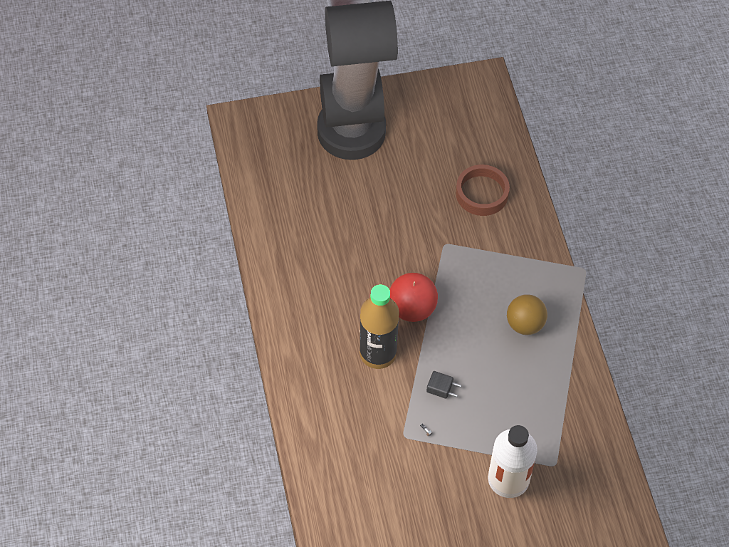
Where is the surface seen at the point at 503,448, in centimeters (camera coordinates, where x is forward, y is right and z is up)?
(229.3, 20.8, -26.1)

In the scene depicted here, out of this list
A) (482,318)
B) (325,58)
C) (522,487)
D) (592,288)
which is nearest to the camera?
(522,487)

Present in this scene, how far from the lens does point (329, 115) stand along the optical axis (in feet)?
8.63

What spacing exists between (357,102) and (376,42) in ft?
0.84

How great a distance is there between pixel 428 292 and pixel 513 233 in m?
0.23

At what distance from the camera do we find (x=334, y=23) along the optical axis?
233.2 centimetres

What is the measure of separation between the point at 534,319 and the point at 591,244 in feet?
3.39

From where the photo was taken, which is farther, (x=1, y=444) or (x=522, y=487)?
(x=1, y=444)

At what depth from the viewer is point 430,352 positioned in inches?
99.32

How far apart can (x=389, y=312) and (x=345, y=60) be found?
0.39 meters

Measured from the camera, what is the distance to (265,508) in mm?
3142

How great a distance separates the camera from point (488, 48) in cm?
378.8

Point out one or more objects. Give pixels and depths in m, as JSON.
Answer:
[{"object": "bottle", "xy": [379, 328], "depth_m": 2.393}]

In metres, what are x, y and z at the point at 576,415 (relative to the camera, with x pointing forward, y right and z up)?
(2.466, 0.340, -0.228)

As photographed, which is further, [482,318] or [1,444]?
[1,444]

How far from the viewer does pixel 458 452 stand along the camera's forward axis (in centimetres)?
242.9

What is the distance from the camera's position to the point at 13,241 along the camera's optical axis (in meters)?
3.47

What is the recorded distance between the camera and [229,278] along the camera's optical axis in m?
3.43
